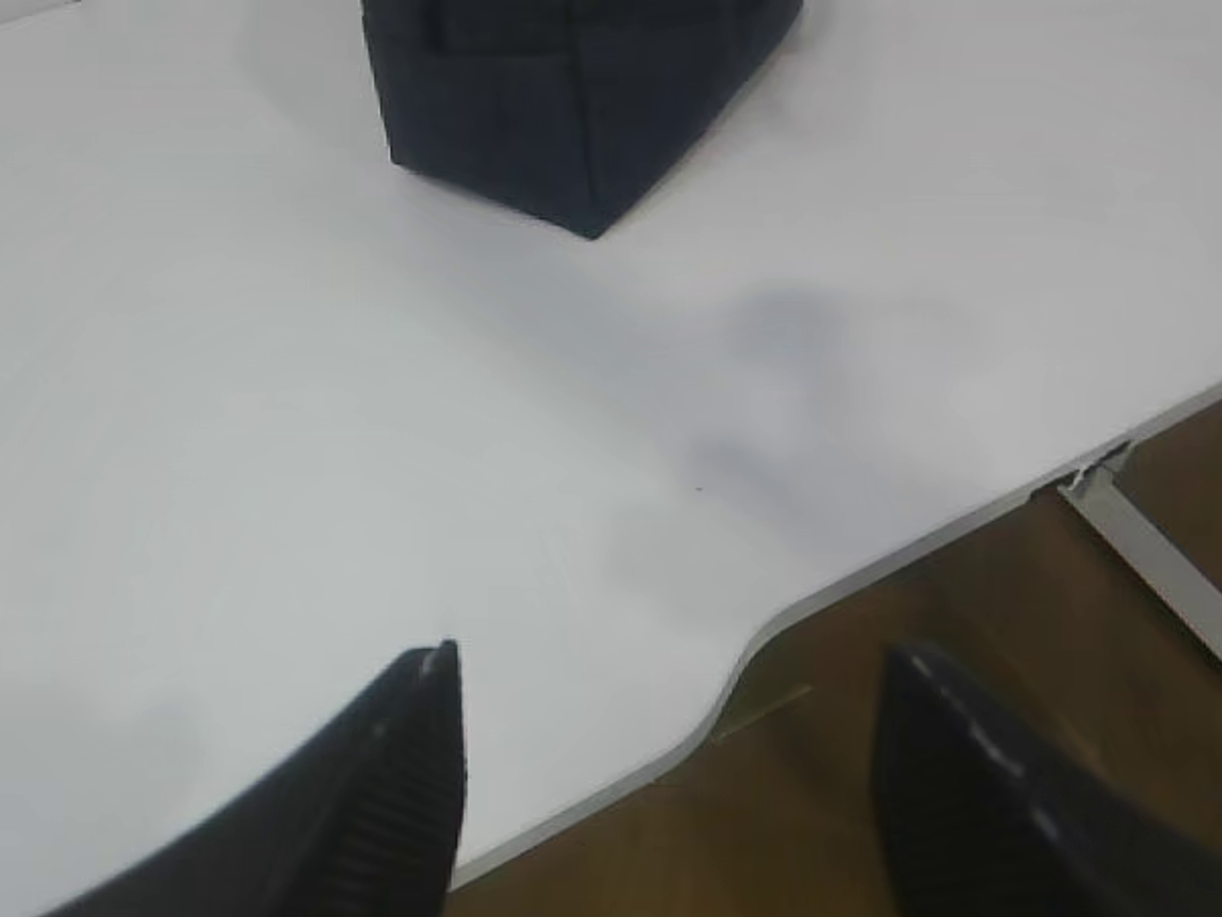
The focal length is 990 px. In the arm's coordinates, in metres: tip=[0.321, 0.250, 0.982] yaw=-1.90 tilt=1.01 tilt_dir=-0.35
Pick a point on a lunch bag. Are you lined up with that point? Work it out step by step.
Lunch bag: pixel (570, 102)
Going straight down, the gripper lands: below the picture
Gap right in the picture ≈ -0.037 m
Gap up in the picture ≈ 0.317 m
Picture right, in the arm's axes = (cos(yaw), sin(yaw)) = (cos(-1.90), sin(-1.90)) = (-0.323, -0.946)
Picture up, in the arm's axes = (-sin(yaw), cos(yaw)) = (0.946, -0.323)
Move = gap right * picture right + gap up * picture up = -0.037 * (-0.323, -0.946) + 0.317 * (0.946, -0.323) = (0.312, -0.067) m
Target = tip + move = (0.321, 0.250) + (0.312, -0.067) = (0.633, 0.183) m
Distance to move = sqrt(0.312^2 + (-0.067)^2) = 0.319 m
Lined up (within 0.02 m)? 0.319 >= 0.02, so no
